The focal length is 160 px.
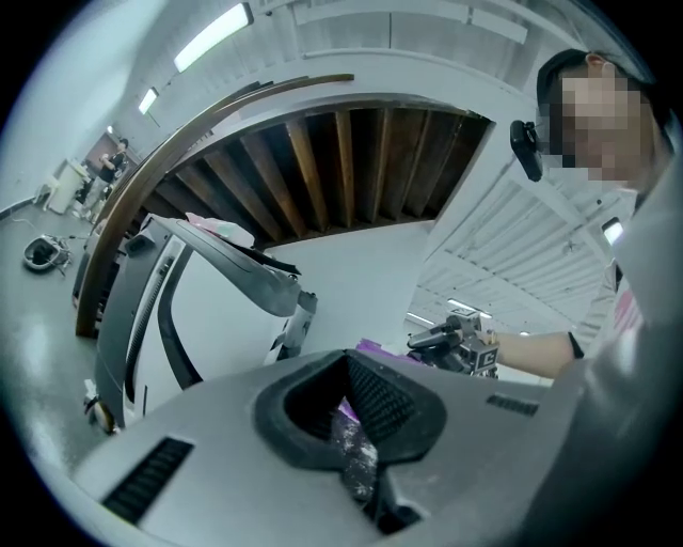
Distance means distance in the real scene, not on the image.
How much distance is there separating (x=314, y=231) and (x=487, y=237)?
2.184 metres

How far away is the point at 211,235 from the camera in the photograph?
0.436 m

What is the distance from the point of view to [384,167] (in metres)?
1.141

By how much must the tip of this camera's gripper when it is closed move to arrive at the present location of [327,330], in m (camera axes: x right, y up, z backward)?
(-0.160, -0.520, -1.397)

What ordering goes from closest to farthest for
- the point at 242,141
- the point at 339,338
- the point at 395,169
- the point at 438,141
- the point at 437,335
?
the point at 437,335
the point at 242,141
the point at 438,141
the point at 395,169
the point at 339,338

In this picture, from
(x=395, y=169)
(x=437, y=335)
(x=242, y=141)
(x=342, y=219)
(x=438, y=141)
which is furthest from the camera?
(x=342, y=219)

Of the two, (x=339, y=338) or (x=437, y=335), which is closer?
(x=437, y=335)

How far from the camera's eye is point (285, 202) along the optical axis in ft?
4.218

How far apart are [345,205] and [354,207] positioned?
240mm

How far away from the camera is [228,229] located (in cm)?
50.8

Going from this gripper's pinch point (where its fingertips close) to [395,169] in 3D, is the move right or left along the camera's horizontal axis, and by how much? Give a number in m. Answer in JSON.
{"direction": "right", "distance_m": 0.424}

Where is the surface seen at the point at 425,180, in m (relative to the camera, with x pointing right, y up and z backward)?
(0.754, 0.840, -1.262)

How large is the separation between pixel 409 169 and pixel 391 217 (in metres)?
0.685

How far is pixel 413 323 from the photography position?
202.29 inches

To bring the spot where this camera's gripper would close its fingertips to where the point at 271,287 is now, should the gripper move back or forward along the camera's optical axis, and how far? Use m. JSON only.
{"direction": "forward", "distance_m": 0.332}

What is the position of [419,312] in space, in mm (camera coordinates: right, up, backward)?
(2403, -1270, -4658)

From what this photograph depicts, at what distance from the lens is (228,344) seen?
1.113 ft

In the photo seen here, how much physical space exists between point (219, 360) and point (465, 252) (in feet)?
9.381

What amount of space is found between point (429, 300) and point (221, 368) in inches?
174.77

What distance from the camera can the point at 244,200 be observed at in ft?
3.691

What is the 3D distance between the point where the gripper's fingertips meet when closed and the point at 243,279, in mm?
377

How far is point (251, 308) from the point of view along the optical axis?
14.79 inches

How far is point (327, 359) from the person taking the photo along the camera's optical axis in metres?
0.092

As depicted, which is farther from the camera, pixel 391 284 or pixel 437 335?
pixel 391 284

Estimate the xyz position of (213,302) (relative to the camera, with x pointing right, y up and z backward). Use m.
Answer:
(-0.318, -0.077, -0.332)

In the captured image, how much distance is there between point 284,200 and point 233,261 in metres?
1.068

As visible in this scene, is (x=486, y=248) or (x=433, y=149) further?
(x=486, y=248)
